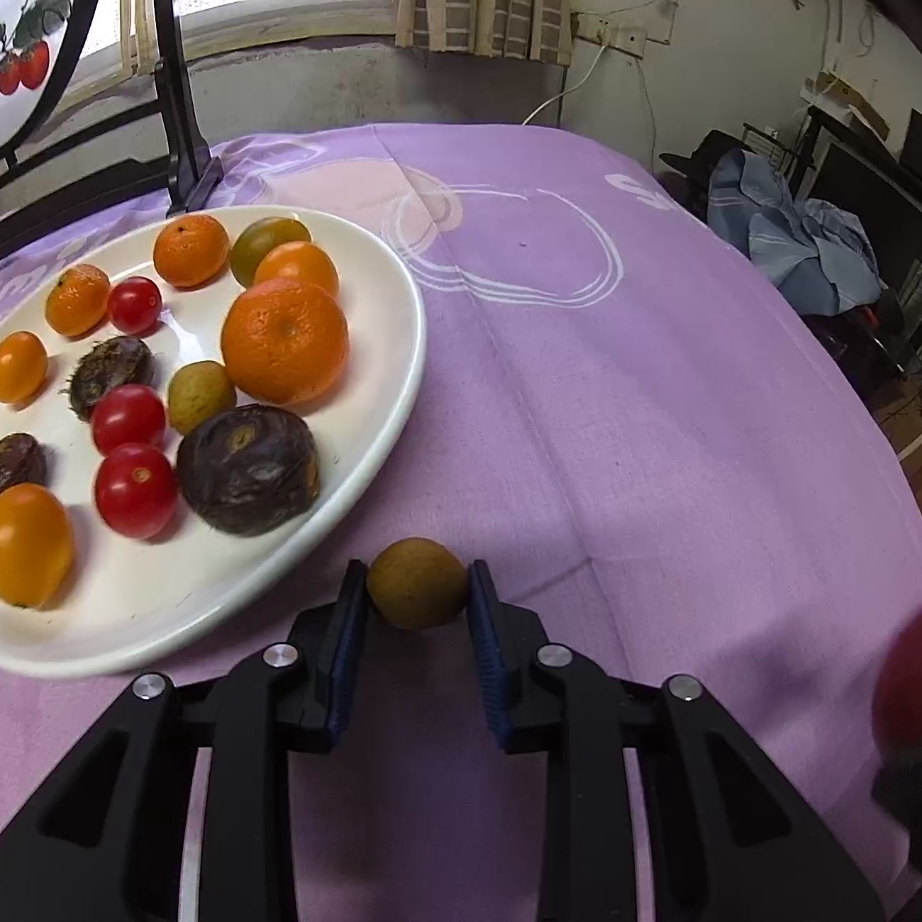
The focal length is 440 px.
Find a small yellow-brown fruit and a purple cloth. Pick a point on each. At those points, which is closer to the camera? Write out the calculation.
Small yellow-brown fruit: at (420, 587), depth ≈ 10.6 cm
Purple cloth: at (664, 471), depth ≈ 15.1 cm
Depths: 10.6 < 15.1
Closer to the camera: small yellow-brown fruit
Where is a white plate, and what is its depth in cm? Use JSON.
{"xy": [136, 600], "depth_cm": 11.5}
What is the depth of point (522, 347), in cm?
18.1
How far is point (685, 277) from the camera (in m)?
0.23
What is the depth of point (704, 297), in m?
0.21
